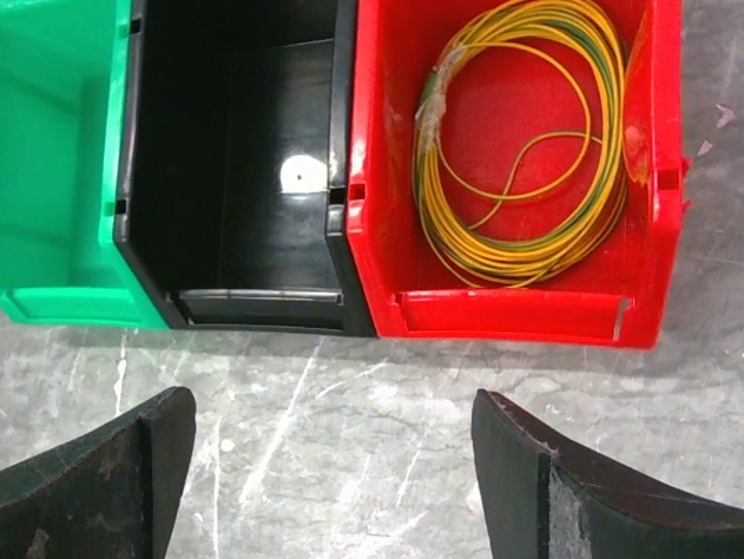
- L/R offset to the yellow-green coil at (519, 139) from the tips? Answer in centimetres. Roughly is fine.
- Roughly 9 centimetres to the right.
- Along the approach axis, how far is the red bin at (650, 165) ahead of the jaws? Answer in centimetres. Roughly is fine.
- That'd be 9 centimetres.
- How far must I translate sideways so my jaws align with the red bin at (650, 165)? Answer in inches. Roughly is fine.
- Roughly 4 inches to the right for the red bin at (650, 165).
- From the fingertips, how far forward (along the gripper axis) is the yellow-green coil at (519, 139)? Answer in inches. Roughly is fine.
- It's 7 inches.
